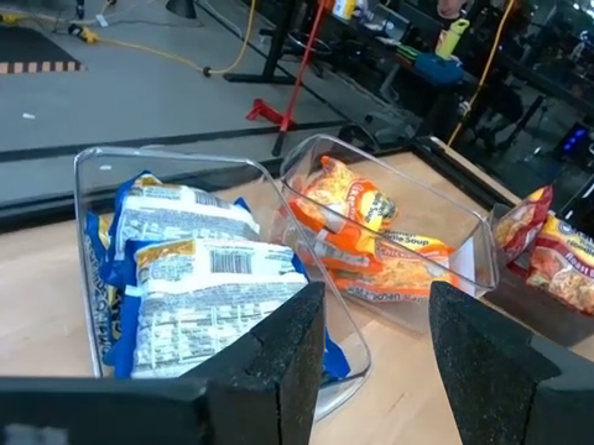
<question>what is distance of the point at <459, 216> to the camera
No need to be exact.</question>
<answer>0.5 m</answer>
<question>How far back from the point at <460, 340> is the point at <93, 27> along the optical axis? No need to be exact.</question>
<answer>2.6 m</answer>
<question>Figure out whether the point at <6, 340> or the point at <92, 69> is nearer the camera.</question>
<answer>the point at <6, 340></answer>
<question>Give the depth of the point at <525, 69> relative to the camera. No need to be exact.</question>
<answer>2.9 m</answer>
